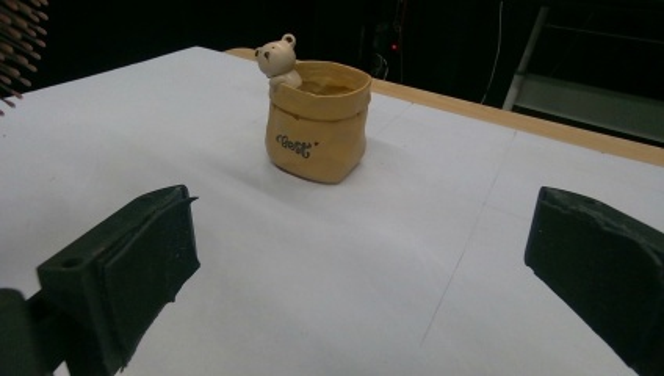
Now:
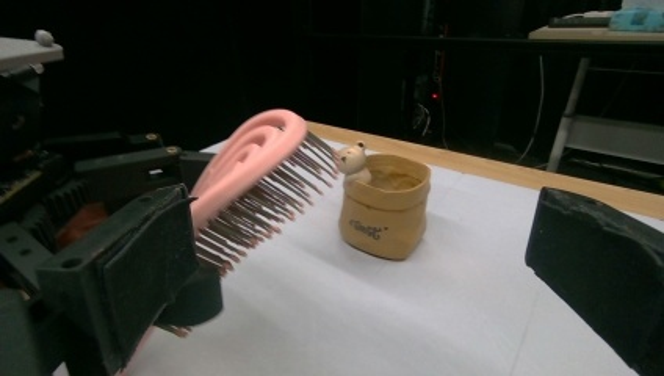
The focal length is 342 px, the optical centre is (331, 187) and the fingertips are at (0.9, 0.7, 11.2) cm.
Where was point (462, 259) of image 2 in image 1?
[403, 184]
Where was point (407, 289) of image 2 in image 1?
[338, 213]
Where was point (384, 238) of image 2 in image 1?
[314, 156]
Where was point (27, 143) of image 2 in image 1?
out of view
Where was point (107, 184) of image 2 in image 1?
out of view
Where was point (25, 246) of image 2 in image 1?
out of view
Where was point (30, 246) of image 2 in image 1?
out of view
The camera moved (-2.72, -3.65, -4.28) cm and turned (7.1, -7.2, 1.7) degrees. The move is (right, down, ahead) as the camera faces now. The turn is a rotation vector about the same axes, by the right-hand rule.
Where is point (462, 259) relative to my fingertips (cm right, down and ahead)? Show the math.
In image 1: (403, 184)
Lens distortion: small
Without the rotation = (403, 184) rotated by (-7.1, 7.2, -1.7) degrees = (451, 224)
Parallax in y = 224 - 259 = -35 px
Pixels from centre = 224 - 187 = 37 px
Depth = (focal length * move down - pixels from centre * move ahead) / parallax = (342 * (-3.65) - 37 * (-4.28)) / (-35) = (-1248.3 - (-158.36)) / (-35) = -1089.94 / (-35) = 31.1 cm
Right of the camera = (x - centre x) * depth / focal length = (462 - 331) * 31.1 / 342 = 11.9 cm
Down from the camera = (y - centre y) * depth / focal length = (259 - 187) * 31.1 / 342 = 6.5 cm
From the fingertips = (right, down, depth) - fingertips = (11.9, 6.5, 31.1) - (0.9, 0.7, 11.2) = (11.0, 5.8, 19.9) cm
Would the fingertips close on that exact spot? no
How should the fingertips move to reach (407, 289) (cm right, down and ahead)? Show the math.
In image 1: (338, 213)
Lens distortion: small
Without the rotation = (338, 213) rotated by (-7.1, 7.2, -1.7) degrees = (383, 256)
Parallax in y = 256 - 289 = -33 px
Pixels from centre = 256 - 187 = 69 px
Depth = (focal length * move down - pixels from centre * move ahead) / parallax = (342 * (-3.65) - 69 * (-4.28)) / (-33) = (-1248.3 - (-295.32)) / (-33) = -952.98 / (-33) = 28.9 cm
Right of the camera = (x - centre x) * depth / focal length = (407 - 331) * 28.9 / 342 = 6.4 cm
Down from the camera = (y - centre y) * depth / focal length = (289 - 187) * 28.9 / 342 = 8.6 cm
From the fingertips = (right, down, depth) - fingertips = (6.4, 8.6, 28.9) - (0.9, 0.7, 11.2) = (5.5, 7.9, 17.7) cm
Would the fingertips close on that exact spot? no
